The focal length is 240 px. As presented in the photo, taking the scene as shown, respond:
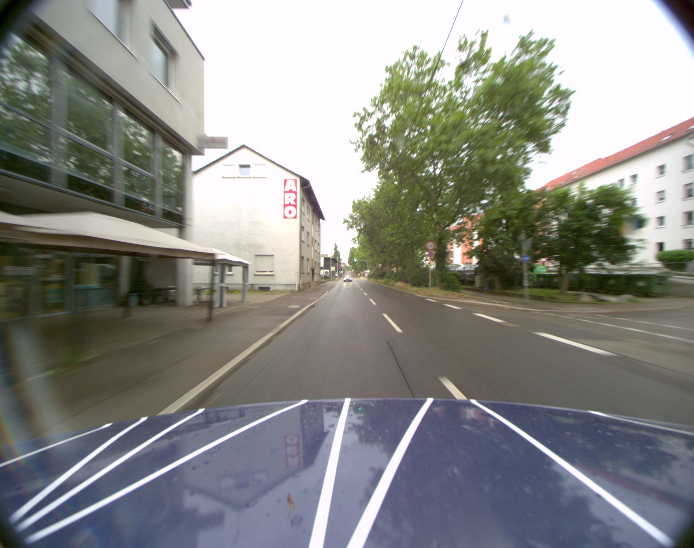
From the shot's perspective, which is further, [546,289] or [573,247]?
[546,289]

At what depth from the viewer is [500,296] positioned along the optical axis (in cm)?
1820

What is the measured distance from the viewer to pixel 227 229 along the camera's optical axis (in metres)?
21.9

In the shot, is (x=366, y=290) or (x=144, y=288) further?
(x=366, y=290)

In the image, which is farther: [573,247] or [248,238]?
[248,238]

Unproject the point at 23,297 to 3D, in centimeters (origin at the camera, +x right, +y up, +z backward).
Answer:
(-1183, -74, -886)

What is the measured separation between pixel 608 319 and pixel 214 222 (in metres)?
26.4

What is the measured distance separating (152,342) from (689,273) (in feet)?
108

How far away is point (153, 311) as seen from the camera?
383 inches

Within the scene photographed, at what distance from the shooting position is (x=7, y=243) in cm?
305

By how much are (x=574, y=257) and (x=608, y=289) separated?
465cm

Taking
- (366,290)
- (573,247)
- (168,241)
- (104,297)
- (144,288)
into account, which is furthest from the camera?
(366,290)

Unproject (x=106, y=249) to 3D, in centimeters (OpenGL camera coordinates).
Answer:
(-410, 46, -413)

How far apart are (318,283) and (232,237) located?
593 inches

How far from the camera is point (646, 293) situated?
535 inches

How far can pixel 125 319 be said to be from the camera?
24.5 ft

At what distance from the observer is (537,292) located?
18.2m

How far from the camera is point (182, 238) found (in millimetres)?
9934

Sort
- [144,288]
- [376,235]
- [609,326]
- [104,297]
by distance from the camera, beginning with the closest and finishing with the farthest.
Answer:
[609,326]
[104,297]
[144,288]
[376,235]

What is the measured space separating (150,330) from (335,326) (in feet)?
17.3

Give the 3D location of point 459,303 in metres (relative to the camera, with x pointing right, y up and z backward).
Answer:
(5.93, -1.42, -12.96)

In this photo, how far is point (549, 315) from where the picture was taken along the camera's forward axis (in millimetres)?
10461

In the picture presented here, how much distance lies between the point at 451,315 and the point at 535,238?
32.1ft
